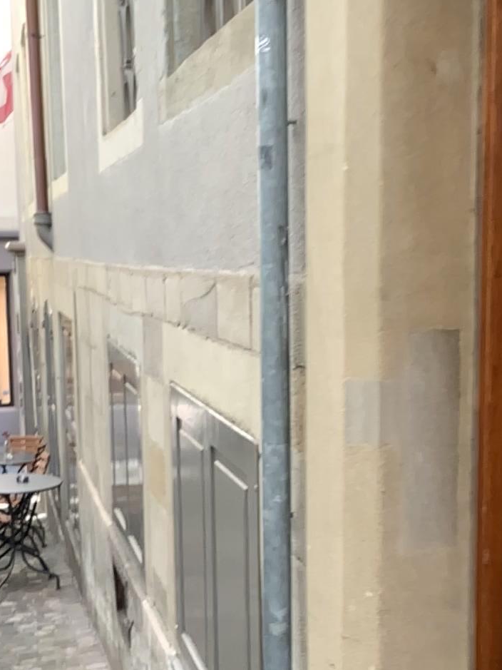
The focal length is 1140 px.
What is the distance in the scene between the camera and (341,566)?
5.82 ft

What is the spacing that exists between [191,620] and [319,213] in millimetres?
1658

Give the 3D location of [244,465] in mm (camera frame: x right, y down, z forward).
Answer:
(-13, 276, 2412)

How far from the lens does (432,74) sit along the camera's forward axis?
1712 millimetres

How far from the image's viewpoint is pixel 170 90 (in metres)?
3.37

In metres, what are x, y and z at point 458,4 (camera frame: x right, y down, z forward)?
(0.31, -0.49, 1.72)

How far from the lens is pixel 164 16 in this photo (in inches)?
138

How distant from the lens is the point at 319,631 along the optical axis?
1.83 metres

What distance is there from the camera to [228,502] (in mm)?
2617

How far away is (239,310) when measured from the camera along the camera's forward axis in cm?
241

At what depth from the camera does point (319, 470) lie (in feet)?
6.05

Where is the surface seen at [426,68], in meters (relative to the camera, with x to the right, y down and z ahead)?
(0.26, -0.39, 1.71)

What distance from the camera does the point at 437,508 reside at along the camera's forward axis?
5.79 ft
